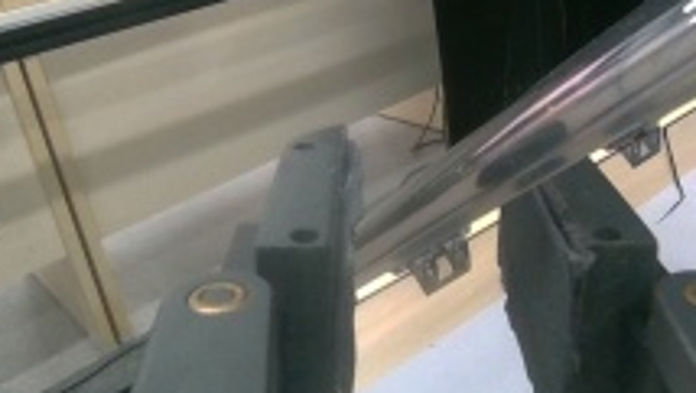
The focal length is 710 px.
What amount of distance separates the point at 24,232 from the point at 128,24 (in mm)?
545

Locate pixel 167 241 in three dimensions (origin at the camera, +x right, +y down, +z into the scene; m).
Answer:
(-0.445, 0.110, 1.761)

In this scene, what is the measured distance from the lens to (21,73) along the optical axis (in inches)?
47.20

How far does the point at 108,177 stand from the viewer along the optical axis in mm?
1369

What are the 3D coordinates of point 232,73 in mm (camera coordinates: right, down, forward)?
(-239, -259, 1456)

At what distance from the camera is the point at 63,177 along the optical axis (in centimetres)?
131.0

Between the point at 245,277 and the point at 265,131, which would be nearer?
the point at 245,277

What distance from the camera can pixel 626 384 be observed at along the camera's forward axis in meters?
0.080

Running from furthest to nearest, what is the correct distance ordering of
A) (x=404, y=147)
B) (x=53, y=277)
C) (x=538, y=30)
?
(x=404, y=147), (x=53, y=277), (x=538, y=30)

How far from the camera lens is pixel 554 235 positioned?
81mm

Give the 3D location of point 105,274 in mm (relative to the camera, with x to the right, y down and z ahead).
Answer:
(-482, 153, 1424)

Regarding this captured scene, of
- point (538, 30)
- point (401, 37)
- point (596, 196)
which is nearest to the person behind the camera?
point (596, 196)

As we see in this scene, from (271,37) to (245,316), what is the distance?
1.466m

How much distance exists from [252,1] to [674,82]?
143.4cm

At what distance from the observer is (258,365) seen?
0.062 meters

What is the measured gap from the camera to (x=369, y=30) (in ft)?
5.346

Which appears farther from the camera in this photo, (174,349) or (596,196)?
(596,196)

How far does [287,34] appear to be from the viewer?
150.2cm

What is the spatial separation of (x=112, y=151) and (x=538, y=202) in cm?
135.8

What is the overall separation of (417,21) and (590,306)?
1.695 meters

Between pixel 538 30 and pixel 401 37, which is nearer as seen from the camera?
pixel 538 30

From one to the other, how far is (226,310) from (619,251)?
1.63 inches

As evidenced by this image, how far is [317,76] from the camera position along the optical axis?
1.584 meters
